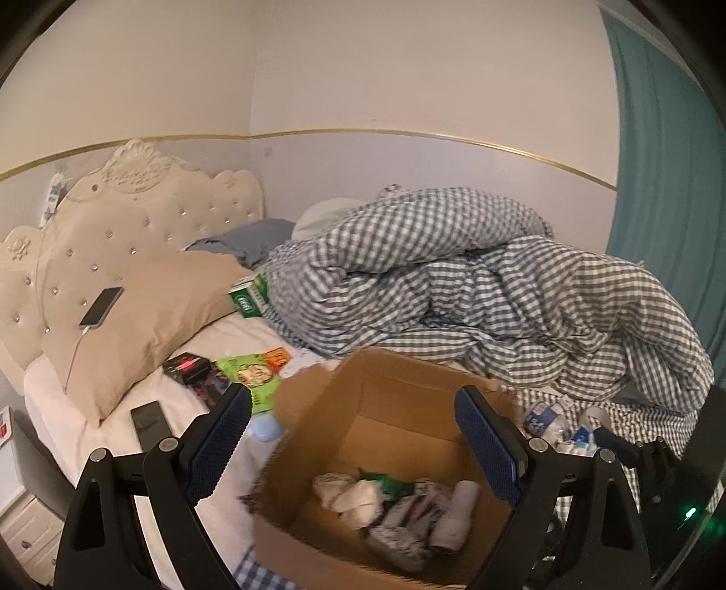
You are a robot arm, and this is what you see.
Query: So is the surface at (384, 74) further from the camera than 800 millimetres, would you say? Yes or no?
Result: yes
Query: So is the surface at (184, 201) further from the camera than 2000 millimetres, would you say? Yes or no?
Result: no
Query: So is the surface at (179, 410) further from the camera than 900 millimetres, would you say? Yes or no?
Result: no
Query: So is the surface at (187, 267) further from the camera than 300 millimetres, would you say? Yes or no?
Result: yes
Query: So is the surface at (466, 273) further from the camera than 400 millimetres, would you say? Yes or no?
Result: yes
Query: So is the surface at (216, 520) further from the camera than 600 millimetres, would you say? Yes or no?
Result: no
